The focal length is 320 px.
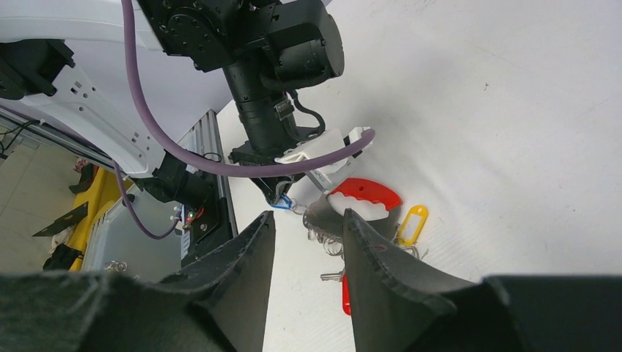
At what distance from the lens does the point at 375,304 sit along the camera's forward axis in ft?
0.230

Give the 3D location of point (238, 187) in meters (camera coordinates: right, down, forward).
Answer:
(-0.138, 0.016, 0.600)

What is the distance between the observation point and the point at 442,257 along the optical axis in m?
0.313

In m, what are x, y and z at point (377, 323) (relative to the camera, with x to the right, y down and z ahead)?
(0.014, 0.031, 0.068)

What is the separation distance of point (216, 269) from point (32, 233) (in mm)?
3340

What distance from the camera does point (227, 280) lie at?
0.070m

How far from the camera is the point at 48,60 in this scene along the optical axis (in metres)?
0.365

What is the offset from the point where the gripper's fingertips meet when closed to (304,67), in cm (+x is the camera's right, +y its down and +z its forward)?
(-0.5, -11.7, 13.5)

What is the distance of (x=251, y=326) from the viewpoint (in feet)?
0.283

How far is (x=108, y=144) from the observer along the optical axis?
1.562 feet

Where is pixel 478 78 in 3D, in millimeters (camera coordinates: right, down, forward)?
(204, -122, 383)

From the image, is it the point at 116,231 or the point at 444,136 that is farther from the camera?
the point at 116,231

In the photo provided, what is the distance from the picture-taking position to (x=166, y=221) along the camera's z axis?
71.6cm

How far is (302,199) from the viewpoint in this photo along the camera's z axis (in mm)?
475

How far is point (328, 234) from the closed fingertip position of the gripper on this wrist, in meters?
0.264

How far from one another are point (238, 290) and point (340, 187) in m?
0.363

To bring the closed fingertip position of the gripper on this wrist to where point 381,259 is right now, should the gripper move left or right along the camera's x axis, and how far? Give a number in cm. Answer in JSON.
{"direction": "right", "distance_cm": 2.0}

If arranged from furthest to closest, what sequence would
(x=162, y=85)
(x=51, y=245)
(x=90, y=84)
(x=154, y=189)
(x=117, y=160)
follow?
(x=51, y=245) > (x=162, y=85) > (x=154, y=189) > (x=117, y=160) > (x=90, y=84)

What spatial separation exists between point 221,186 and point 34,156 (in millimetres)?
3283

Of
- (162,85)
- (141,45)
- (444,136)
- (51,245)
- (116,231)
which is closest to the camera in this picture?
(141,45)

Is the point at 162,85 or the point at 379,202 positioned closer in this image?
the point at 379,202

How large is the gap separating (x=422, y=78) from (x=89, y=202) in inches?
123.02

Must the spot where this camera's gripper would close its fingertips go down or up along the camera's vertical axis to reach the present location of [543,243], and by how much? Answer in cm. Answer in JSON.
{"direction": "down", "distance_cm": 3.8}

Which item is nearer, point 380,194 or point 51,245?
point 380,194

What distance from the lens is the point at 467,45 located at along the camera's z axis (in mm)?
418

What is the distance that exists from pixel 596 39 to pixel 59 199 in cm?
365.5

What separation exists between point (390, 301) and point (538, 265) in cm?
27.6
